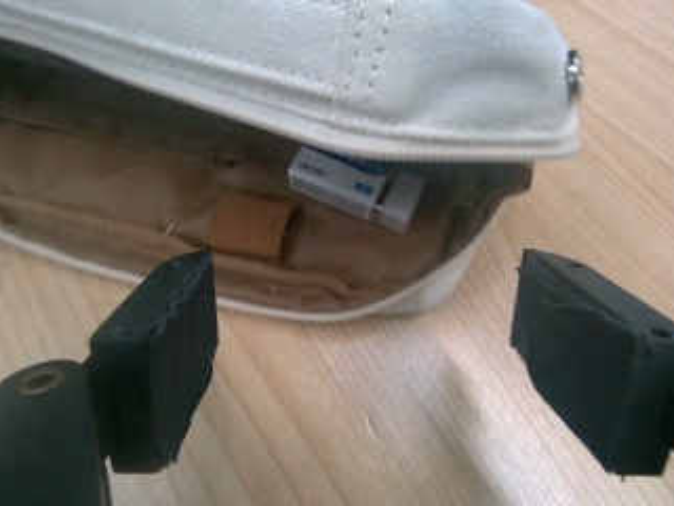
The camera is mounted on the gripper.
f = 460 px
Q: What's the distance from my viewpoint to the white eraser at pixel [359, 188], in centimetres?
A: Around 14.7 cm.
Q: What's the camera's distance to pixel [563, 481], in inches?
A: Somewhere near 5.0 in.
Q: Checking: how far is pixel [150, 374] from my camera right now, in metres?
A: 0.066 m.
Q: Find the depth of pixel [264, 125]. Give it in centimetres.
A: 10.3 cm.
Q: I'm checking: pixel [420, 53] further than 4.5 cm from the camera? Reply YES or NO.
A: YES
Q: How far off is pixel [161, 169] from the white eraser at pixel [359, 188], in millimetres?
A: Around 79 mm.
